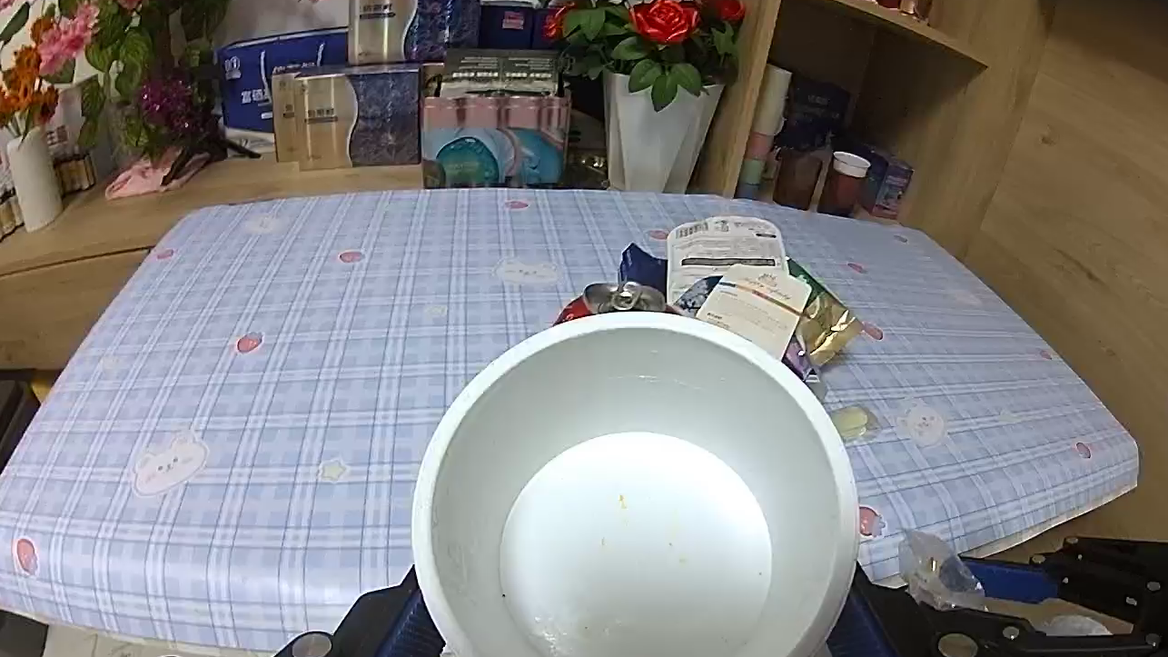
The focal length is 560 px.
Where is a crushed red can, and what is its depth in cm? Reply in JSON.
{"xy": [602, 297], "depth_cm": 34.3}
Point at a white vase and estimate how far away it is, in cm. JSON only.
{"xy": [653, 149], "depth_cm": 74.8}
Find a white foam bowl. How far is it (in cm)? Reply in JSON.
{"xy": [638, 498], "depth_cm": 12.4}
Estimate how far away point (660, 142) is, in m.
0.74
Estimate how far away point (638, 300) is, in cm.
34.5
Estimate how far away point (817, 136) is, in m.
1.03
